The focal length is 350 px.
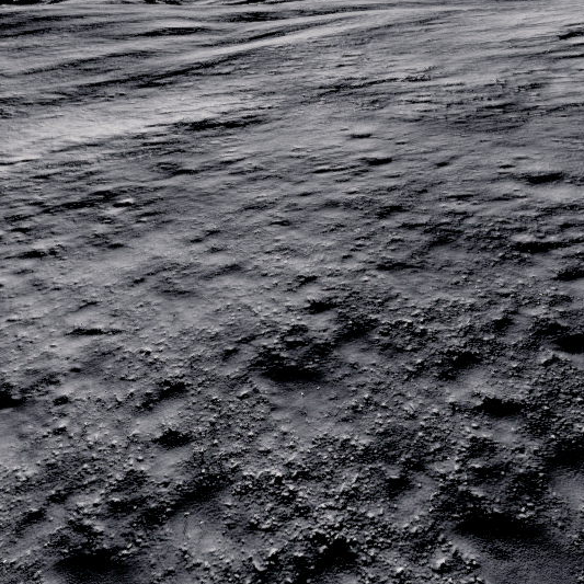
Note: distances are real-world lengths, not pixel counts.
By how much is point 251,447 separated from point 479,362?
4.61m

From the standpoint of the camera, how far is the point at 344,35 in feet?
120

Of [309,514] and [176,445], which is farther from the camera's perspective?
[176,445]

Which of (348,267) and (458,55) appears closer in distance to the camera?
(348,267)

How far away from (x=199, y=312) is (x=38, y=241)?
7.80 meters

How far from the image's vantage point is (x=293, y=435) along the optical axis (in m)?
6.15

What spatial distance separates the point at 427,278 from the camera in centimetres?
855

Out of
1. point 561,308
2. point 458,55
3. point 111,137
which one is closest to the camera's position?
point 561,308

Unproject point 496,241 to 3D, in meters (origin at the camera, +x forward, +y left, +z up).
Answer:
(9.14, -5.47, 1.33)

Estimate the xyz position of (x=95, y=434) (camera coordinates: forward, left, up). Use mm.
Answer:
(6595, 3625, -2656)

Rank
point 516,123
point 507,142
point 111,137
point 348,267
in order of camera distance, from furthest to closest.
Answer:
point 111,137, point 516,123, point 507,142, point 348,267

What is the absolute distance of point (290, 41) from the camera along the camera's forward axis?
38874 mm

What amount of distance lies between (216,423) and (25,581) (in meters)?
3.28

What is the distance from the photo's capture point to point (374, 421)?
613cm

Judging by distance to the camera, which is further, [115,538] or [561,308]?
[561,308]

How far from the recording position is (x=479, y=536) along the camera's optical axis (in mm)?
4746

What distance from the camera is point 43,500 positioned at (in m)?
5.84

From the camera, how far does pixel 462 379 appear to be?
21.2ft

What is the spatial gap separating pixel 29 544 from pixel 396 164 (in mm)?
14134

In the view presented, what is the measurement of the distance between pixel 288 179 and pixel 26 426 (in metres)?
11.0

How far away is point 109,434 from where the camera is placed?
656cm

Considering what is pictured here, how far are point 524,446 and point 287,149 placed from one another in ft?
48.0

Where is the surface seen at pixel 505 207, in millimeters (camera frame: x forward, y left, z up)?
(10142, -6310, 2472)
